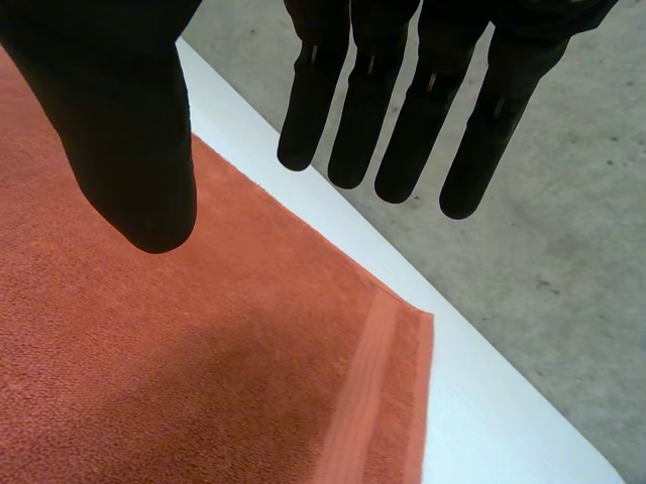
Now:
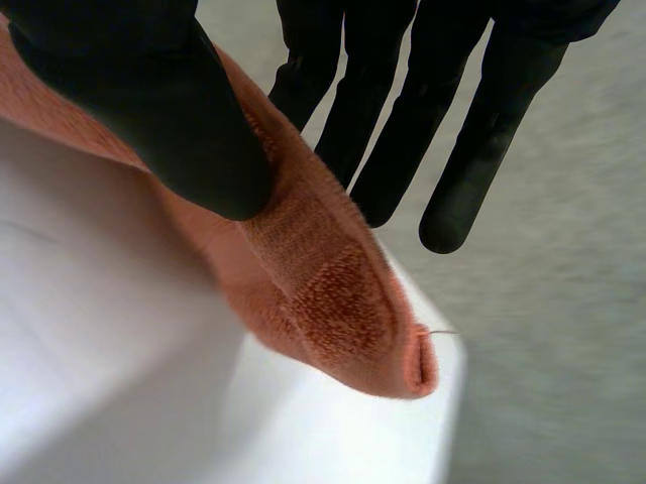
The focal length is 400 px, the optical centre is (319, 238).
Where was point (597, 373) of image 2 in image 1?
out of view
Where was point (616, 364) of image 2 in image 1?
out of view
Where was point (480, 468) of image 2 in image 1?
out of view
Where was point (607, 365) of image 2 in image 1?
out of view
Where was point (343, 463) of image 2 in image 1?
out of view
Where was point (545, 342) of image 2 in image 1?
out of view
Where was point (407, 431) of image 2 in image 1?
out of view
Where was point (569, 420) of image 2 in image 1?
out of view
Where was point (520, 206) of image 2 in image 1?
out of view
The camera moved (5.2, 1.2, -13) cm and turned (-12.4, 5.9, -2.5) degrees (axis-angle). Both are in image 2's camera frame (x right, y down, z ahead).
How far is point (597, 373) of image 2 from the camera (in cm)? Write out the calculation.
Match in image 1: out of view, so can't triangulate
Estimated depth ≈ 61.8 cm
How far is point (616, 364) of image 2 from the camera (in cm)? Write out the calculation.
Match in image 1: out of view, so can't triangulate
Estimated depth ≈ 60.1 cm
